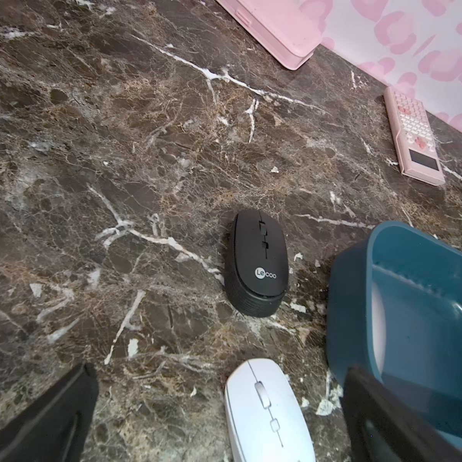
object width the black mouse at pixel [255, 275] (centimeters)	5.8
the black mouse at pixel [255, 275] longest dimension (centimeters)	9.5
the black mouse at pixel [255, 275] depth from viewpoint (centimeters)	22.2
distance from camera to the white mouse at pixel [268, 430] (centimeters)	18.6
